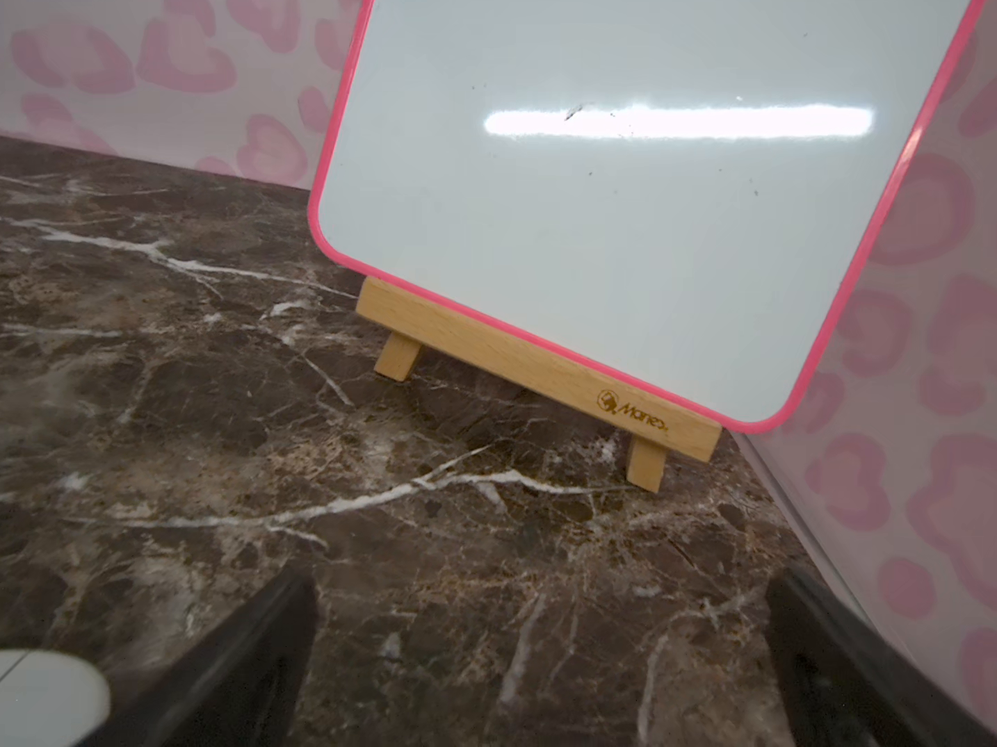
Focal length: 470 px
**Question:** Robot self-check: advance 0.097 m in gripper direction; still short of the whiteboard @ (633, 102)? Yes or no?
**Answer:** yes

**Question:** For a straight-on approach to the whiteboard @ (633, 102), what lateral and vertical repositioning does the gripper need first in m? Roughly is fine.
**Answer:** Slide 0.05 m to the right and 0.08 m up.

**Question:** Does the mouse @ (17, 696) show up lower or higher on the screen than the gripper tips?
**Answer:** In the 2D image, the mouse @ (17, 696) appears lower than the gripper tips.

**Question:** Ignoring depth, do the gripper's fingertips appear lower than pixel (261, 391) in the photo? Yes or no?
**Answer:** Yes.

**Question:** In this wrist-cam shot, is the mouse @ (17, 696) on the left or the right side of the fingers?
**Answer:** Left, that's it.

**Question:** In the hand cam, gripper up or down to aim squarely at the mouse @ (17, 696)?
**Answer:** Shift down.

